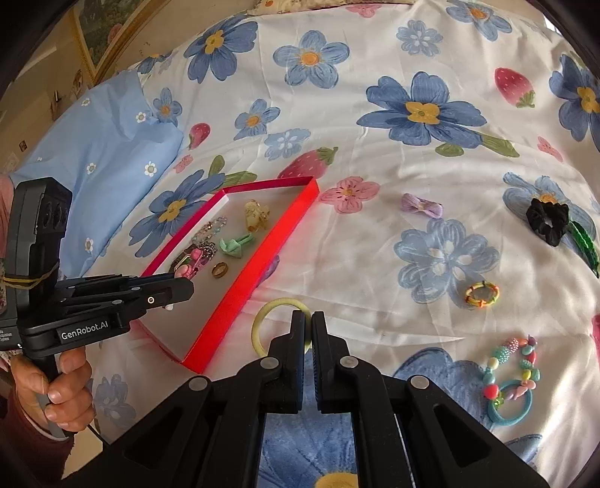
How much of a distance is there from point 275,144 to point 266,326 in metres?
0.423

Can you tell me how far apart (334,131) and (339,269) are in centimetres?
34.4

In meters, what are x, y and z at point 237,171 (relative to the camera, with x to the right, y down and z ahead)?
(-0.152, -0.193, 0.481)

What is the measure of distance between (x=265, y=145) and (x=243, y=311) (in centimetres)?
41.0

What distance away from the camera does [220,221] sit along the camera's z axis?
1.227 feet

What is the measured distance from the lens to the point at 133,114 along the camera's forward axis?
23.14 inches

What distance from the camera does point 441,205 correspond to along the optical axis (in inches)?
8.34

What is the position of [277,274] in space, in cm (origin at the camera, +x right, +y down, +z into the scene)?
(-2.9, 1.8, 24.2)

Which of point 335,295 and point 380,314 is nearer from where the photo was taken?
point 380,314

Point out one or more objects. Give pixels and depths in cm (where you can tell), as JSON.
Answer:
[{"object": "black scrunchie", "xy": [547, 220]}, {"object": "purple bow", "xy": [421, 204], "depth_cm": 22.0}, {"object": "blue pillow", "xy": [105, 149]}, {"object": "green clip", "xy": [585, 247]}, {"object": "small striped ring", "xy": [481, 295]}, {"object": "bead string", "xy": [514, 360]}]

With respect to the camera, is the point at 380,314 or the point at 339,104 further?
the point at 339,104

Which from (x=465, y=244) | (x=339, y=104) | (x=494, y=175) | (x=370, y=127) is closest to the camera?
(x=465, y=244)

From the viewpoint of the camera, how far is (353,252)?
0.233m

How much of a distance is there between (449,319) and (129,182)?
82.6cm

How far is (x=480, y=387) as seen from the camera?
0.106m

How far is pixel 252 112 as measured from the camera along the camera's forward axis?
1.752 feet

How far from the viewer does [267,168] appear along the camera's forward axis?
1.498 feet

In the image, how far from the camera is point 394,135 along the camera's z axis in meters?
0.365
